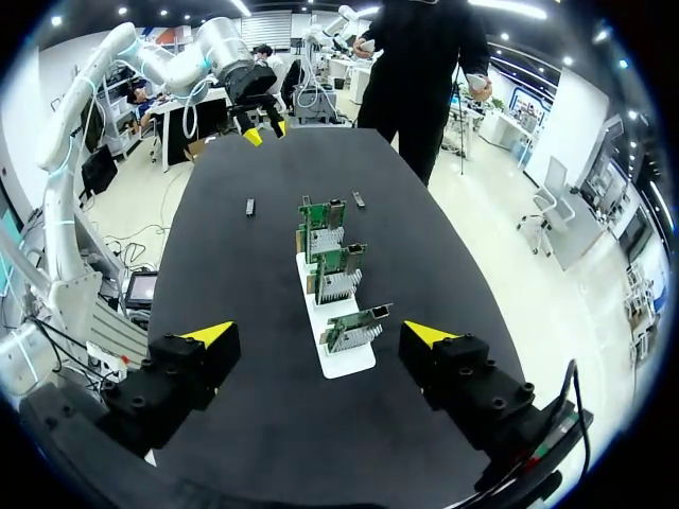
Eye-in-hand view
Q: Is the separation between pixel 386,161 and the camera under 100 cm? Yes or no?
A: Yes.
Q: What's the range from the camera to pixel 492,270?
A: Approx. 138.4 cm.
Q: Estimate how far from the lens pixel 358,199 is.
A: Approx. 51.5 cm.
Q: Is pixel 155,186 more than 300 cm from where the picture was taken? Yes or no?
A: No.
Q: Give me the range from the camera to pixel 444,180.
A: Approx. 207.4 cm.
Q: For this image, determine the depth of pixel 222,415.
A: Approx. 23.1 cm.
